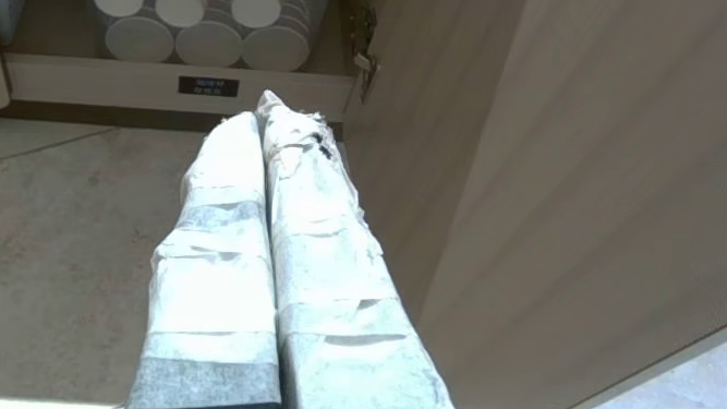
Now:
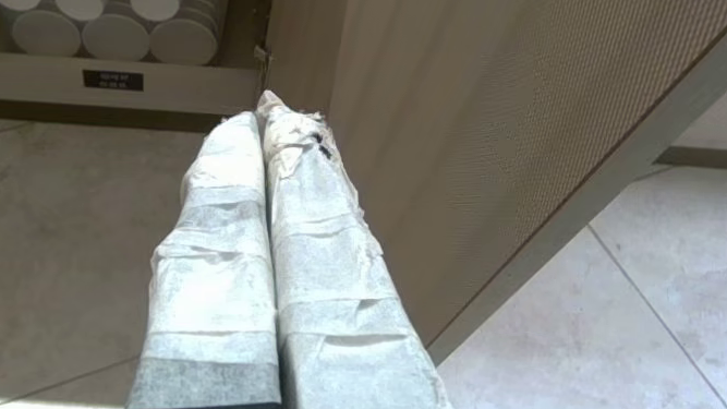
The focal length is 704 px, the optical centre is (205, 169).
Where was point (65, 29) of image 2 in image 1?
[159, 36]
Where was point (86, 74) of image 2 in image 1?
[182, 81]
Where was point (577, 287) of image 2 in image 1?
hidden
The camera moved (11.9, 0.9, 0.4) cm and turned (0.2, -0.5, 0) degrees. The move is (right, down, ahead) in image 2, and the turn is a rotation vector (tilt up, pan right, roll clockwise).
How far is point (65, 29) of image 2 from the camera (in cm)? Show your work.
Same point in image 1: (159, 36)
Lens distortion: small
Corrected for the turn = (159, 36) rotated by (-0.2, 0.5, 0) degrees = (165, 39)
Shift in x = 165 - 65 = 100 px
Pixels from centre = 165 - 205 = -40 px
Depth = (focal length · move right - pixels from centre · move ahead) / shift = (704 · 11.9 - (-40) · 0.4) / 100 = (8377.6 - (-16)) / 100 = 8393.6 / 100 = 83.9 cm
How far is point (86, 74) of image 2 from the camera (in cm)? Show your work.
Same point in image 1: (182, 81)
Lens distortion: small
Corrected for the turn = (182, 81) rotated by (-0.2, 0.5, 0) degrees = (188, 84)
Shift in x = 188 - 86 = 102 px
Pixels from centre = 188 - 205 = -17 px
Depth = (focal length · move right - pixels from centre · move ahead) / shift = (704 · 11.9 - (-17) · 0.4) / 102 = (8377.6 - (-6.8)) / 102 = 8384.4 / 102 = 82.2 cm
